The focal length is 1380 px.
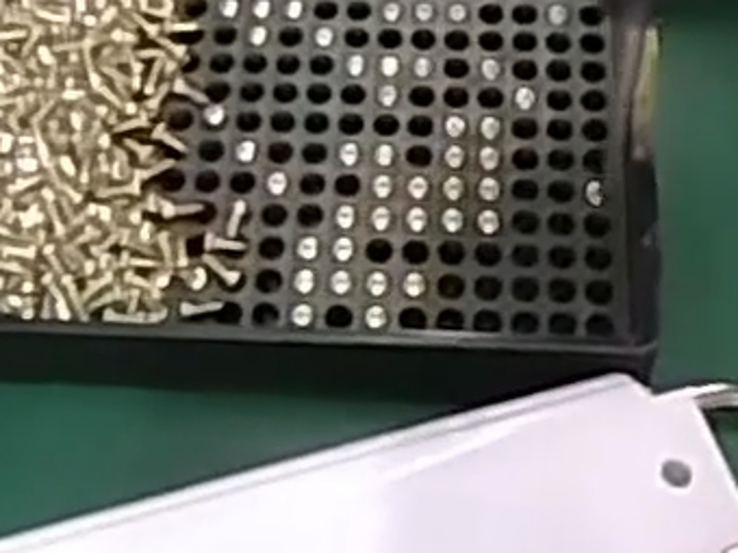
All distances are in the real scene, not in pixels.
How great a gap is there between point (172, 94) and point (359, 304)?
0.052 metres

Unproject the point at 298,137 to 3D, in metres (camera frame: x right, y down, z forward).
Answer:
(-0.012, -0.024, 0.240)

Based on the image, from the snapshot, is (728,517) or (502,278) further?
(502,278)

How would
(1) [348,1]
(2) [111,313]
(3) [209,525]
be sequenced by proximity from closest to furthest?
(3) [209,525] → (2) [111,313] → (1) [348,1]

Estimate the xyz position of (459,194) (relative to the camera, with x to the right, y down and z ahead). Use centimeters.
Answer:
(1.5, -1.4, 23.5)

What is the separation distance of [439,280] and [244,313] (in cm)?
3.3

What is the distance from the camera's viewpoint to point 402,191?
0.773ft

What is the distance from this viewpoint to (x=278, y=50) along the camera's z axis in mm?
248

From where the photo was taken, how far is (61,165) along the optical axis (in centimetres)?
23.4

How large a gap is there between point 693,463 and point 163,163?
3.98 inches

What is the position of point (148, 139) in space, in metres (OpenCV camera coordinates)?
(-0.038, -0.024, 0.239)

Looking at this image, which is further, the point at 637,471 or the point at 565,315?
the point at 565,315

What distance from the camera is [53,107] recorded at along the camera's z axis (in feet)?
0.781

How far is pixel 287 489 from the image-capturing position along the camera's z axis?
19.8cm

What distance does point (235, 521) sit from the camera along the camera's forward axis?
0.636 feet

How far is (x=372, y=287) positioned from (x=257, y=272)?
0.064 feet

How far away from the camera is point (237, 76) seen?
245 millimetres

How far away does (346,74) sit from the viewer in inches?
9.62

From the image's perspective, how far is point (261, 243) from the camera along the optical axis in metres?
0.232

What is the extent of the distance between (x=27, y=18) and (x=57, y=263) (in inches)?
1.96

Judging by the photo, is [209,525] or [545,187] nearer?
[209,525]

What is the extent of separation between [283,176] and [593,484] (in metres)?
0.076

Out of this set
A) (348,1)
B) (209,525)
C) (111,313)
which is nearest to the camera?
(209,525)
